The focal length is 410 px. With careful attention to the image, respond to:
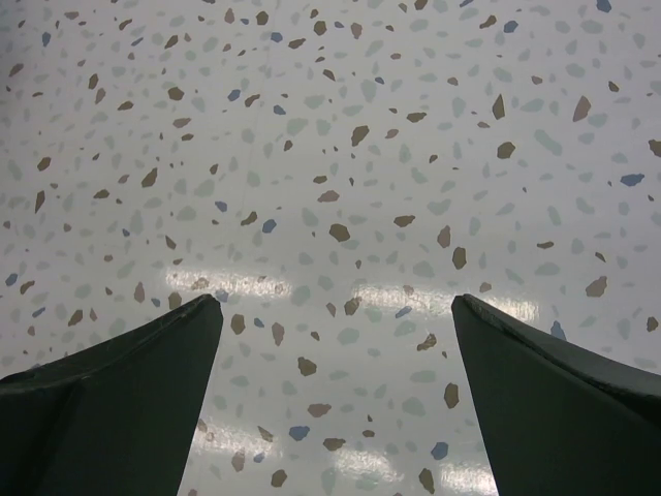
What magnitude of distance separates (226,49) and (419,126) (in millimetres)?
239

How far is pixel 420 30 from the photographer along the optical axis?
1.382 ft

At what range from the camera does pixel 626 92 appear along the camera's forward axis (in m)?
0.373

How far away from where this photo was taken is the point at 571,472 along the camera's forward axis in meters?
0.075

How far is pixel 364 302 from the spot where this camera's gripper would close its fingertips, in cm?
22.5

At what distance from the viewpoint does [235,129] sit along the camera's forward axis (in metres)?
0.432

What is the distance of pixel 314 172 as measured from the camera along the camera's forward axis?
1.334ft

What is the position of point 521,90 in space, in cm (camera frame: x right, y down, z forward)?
(17.6, -15.9, 39.0)

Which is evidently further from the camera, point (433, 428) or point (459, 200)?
point (459, 200)

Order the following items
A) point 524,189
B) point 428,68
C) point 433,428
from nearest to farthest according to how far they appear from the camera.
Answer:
1. point 433,428
2. point 524,189
3. point 428,68

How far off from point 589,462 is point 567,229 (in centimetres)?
33.2

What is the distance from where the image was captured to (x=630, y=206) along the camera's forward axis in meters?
0.351

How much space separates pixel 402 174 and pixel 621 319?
225 millimetres

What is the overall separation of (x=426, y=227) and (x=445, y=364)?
0.403 feet

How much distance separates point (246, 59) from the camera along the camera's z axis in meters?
0.448

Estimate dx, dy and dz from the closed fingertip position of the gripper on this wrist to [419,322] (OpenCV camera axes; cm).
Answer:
(7.3, 4.3, 21.1)

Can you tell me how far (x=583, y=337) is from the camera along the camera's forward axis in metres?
0.336

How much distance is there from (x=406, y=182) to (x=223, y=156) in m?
0.193

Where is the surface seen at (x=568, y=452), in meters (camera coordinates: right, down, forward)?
(0.043, 0.037, 0.075)

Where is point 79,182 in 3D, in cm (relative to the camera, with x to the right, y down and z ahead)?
(-29.0, -8.0, 45.0)

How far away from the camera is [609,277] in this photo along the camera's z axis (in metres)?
0.342

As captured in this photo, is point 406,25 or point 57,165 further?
point 57,165

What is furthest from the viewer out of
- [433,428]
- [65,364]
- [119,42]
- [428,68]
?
[119,42]

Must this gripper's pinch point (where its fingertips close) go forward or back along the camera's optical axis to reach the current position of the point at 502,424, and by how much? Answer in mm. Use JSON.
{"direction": "back", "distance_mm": 43}

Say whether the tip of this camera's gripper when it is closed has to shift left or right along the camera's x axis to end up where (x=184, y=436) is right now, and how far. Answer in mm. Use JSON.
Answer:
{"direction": "left", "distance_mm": 43}

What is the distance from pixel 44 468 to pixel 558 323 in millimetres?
363
